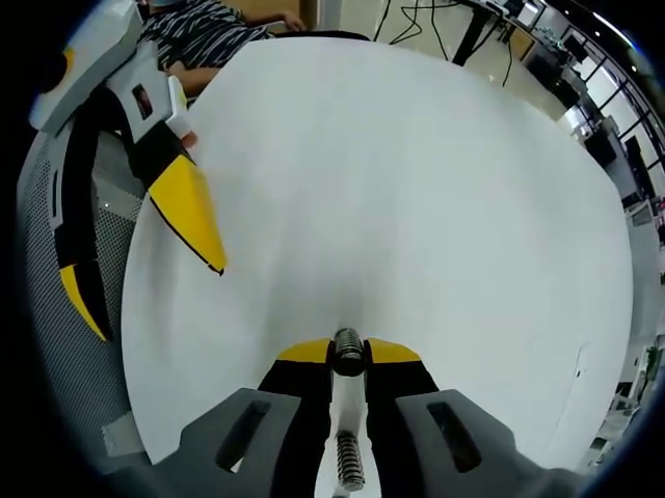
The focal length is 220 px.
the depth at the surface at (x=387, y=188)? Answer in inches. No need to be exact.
7 inches.
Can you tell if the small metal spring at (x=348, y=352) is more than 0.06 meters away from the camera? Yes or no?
Yes.
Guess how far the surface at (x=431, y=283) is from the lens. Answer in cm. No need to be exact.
15 centimeters.
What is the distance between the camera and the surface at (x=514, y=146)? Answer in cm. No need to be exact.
20 centimeters.
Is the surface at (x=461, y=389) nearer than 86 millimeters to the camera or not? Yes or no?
No.
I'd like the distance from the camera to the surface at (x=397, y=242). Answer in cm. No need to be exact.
16 centimeters.
